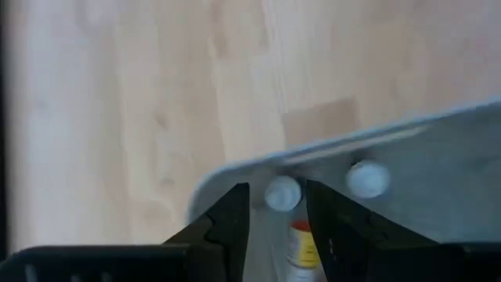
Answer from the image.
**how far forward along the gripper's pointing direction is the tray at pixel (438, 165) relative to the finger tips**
1.1 in

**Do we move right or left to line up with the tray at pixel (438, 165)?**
Right

